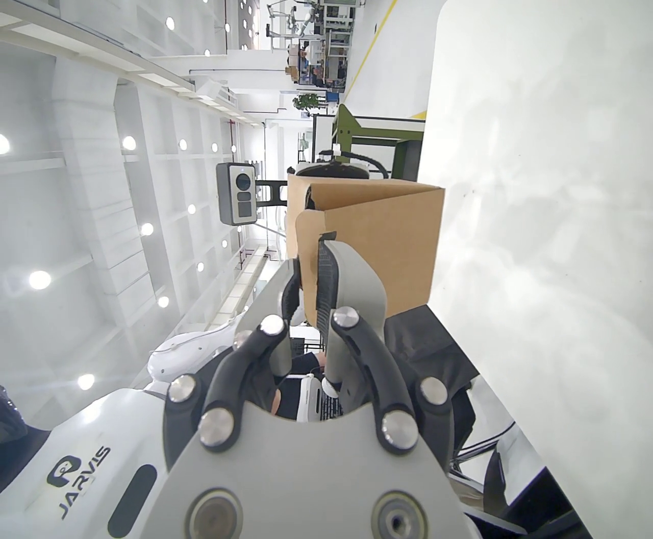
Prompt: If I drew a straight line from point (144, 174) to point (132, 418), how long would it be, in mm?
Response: 5442 millimetres

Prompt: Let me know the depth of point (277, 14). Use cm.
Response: 434.3 centimetres

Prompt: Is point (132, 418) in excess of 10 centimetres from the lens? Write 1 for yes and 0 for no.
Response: 1

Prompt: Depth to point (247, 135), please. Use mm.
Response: 6746 millimetres

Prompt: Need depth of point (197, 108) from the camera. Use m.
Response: 5.579 metres

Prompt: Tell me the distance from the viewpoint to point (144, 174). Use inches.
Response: 174.7 inches

